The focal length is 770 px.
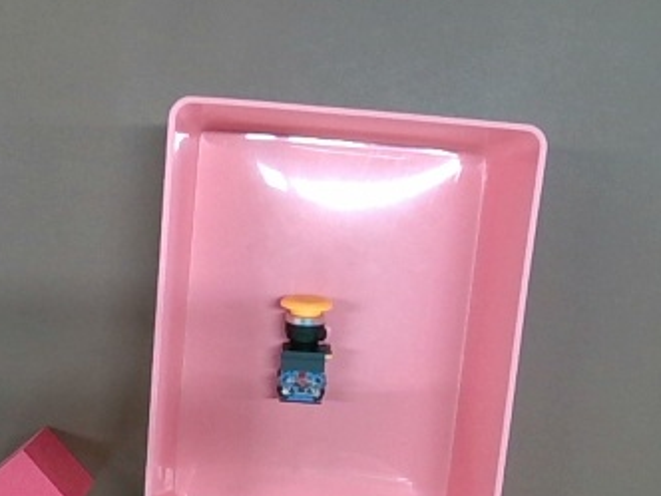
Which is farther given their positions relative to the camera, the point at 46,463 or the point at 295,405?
the point at 295,405

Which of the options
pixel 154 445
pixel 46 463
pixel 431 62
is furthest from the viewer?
pixel 431 62

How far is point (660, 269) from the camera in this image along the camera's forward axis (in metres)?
0.61

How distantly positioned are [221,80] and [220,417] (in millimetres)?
260

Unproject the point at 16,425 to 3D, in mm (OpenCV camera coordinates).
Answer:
(-252, 142, 590)

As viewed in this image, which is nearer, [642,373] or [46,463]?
[46,463]

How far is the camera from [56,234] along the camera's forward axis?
22.92 inches

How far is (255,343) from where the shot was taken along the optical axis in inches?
23.53

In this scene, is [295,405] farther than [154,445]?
Yes

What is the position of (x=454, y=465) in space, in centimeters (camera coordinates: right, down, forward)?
(9.6, 16.9, 60.1)

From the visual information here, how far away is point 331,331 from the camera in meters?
0.60

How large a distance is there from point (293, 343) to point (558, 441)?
0.23 m

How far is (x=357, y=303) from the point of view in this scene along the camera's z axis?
0.60 metres

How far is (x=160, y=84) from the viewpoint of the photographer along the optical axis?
1.901 ft

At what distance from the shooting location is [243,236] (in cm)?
59.1

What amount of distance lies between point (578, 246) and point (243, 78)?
0.933 feet

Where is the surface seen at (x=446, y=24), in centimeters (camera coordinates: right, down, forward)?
(8.5, -16.4, 59.1)

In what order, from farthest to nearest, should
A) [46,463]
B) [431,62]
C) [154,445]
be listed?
1. [431,62]
2. [46,463]
3. [154,445]

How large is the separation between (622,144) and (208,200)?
1.032 feet

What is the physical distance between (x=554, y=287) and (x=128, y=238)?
331mm

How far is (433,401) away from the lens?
0.61 metres

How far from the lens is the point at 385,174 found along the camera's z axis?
0.59 metres

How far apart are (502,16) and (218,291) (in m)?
0.29
